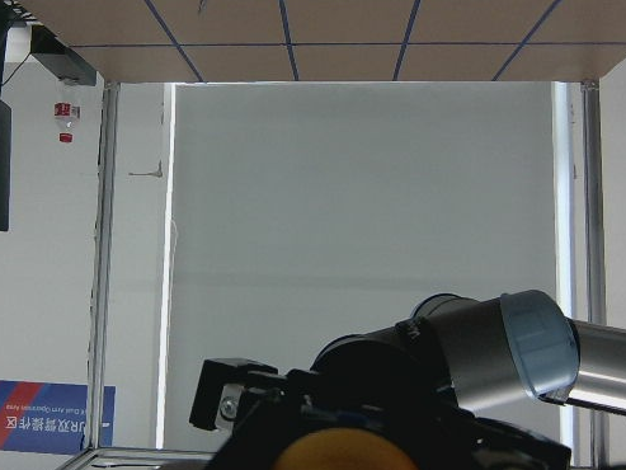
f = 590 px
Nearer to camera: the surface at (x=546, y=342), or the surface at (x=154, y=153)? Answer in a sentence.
It looks like the surface at (x=546, y=342) is nearer.
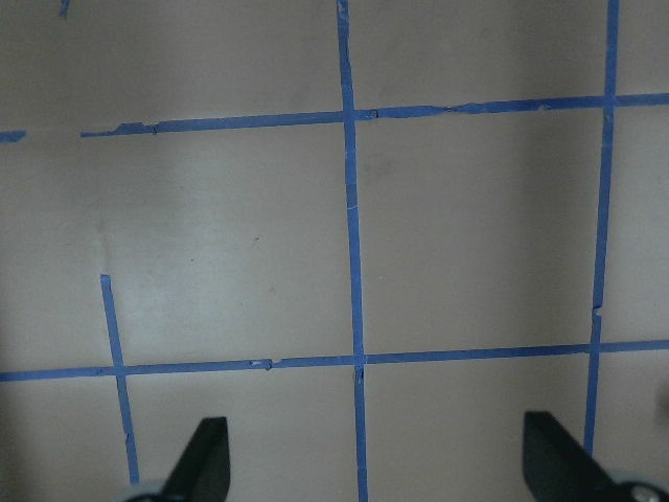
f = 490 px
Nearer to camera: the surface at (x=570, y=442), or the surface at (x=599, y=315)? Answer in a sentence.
It looks like the surface at (x=570, y=442) is nearer.
